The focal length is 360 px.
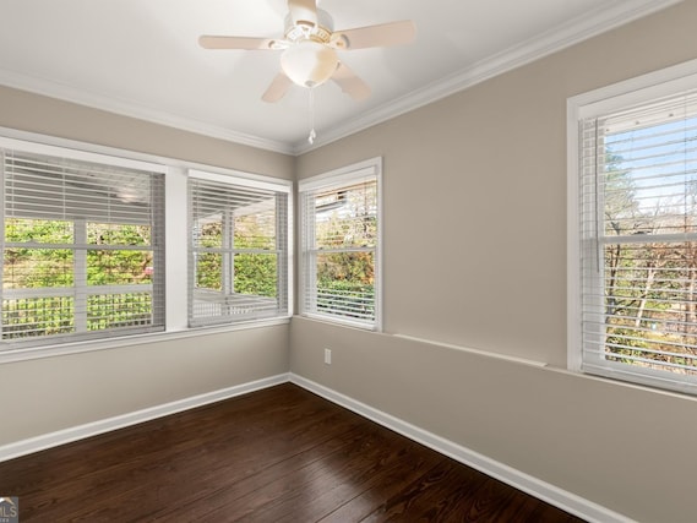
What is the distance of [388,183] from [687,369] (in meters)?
2.12

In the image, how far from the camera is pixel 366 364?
3.11 m

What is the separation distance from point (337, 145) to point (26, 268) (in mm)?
2680

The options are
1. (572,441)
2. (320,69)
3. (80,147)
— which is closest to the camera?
(320,69)

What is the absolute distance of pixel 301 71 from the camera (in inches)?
61.6

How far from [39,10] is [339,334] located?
2.94 meters

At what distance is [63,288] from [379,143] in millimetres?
2720

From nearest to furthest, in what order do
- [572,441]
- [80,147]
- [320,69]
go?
[320,69] < [572,441] < [80,147]

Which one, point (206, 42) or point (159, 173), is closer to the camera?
point (206, 42)

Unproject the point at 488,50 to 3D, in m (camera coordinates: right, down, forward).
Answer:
(0.85, -1.28, 2.24)

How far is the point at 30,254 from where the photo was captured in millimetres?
2451

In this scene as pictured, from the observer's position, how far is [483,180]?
7.93ft

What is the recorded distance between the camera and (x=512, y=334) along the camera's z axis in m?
2.28

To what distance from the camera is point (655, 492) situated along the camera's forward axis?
1.75 meters

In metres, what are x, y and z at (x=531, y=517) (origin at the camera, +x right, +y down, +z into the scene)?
(0.94, 1.33, 1.92)

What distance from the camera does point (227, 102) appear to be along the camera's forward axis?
2.84 m

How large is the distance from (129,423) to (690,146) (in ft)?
13.1

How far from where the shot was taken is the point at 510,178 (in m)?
2.29

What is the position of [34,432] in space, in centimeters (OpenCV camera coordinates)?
(-220, 120, 242)

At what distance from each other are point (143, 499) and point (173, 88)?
269 cm

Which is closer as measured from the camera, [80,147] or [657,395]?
[657,395]

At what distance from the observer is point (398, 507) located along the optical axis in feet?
6.47

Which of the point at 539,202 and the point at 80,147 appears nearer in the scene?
the point at 539,202
